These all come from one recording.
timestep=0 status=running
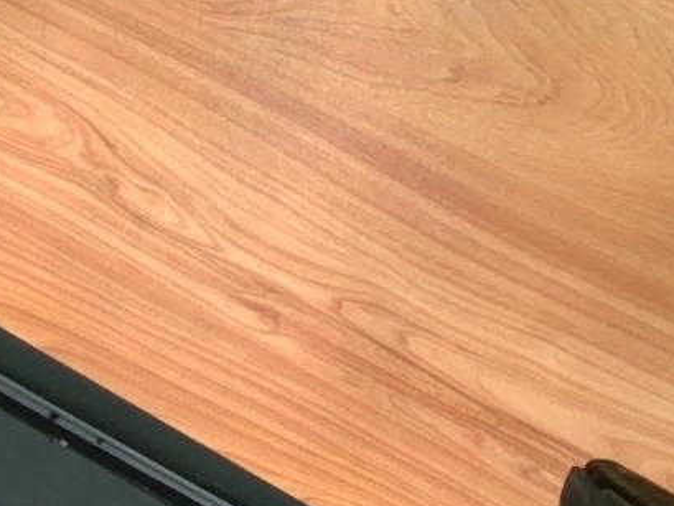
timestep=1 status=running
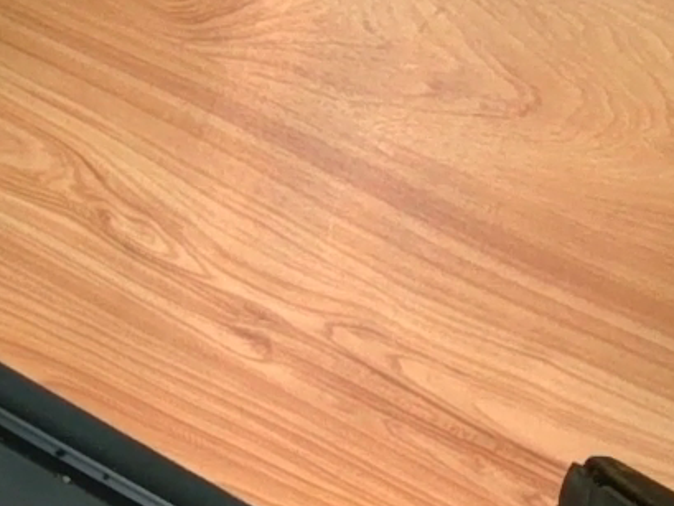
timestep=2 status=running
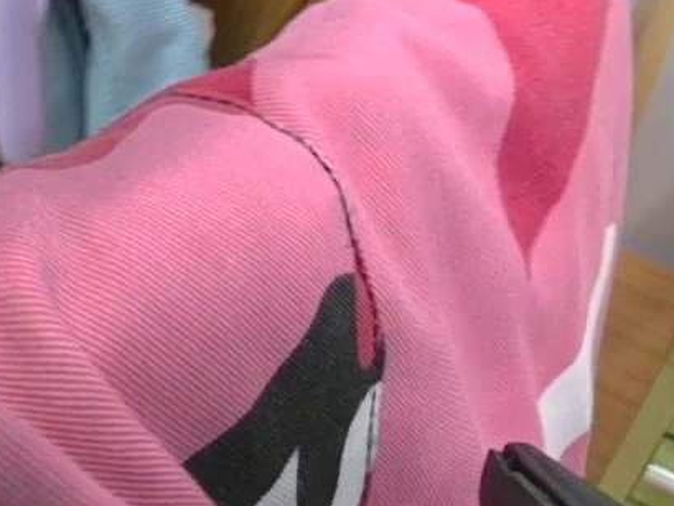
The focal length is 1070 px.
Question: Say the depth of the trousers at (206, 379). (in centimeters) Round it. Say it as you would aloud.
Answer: Twelve centimetres

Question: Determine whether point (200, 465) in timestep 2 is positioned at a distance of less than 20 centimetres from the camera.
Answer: Yes

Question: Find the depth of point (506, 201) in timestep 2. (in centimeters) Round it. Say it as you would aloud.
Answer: Eighteen centimetres

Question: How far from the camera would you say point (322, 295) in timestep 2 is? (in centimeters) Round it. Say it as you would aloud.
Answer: Fourteen centimetres

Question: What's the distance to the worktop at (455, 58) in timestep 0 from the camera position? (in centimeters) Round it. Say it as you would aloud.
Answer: Thirty-four centimetres

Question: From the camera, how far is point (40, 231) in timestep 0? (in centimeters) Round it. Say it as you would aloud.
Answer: Forty centimetres

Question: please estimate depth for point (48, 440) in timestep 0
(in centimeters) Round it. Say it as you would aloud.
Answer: Forty-one centimetres

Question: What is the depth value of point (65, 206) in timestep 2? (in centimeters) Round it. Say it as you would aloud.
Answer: Twelve centimetres

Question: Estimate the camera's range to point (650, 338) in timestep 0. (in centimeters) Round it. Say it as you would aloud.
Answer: Thirty-four centimetres

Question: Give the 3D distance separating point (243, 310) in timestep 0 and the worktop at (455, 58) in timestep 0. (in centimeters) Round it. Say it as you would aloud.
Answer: Eleven centimetres

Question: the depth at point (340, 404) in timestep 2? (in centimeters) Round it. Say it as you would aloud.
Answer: Fourteen centimetres

